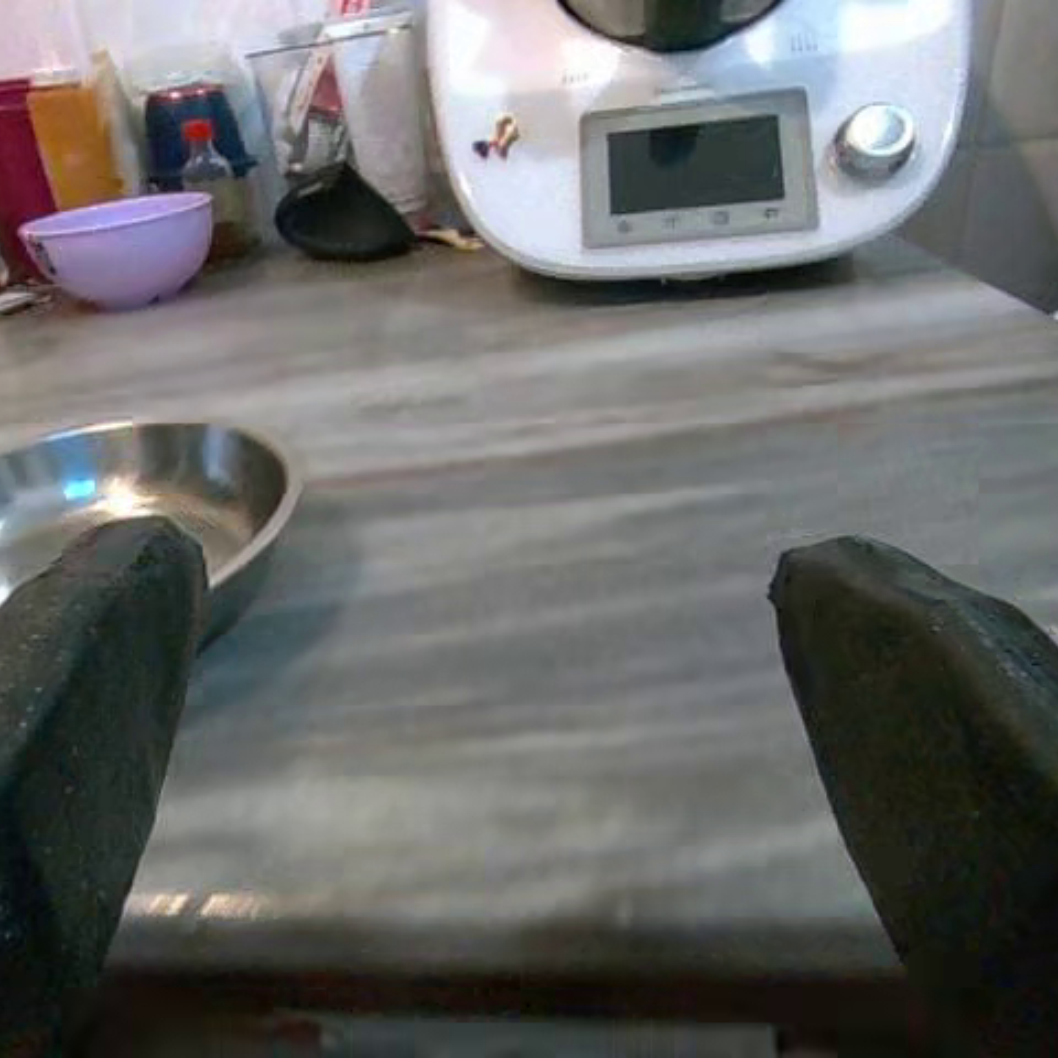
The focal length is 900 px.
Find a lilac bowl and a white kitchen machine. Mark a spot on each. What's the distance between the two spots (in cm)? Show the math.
Lilac bowl: at (117, 254), depth ≈ 62.2 cm
White kitchen machine: at (627, 137), depth ≈ 49.8 cm
Offset in the image plane ≈ 32.6 cm
Depth offset = 62.2 − 49.8 = 12.4 cm
Total distance = √(offset in the image plane² + depth offset²) = √(32.6² + 12.4²) = 34.9 cm
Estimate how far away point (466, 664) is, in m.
0.234
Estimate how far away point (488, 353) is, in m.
0.456
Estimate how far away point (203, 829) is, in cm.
19.4
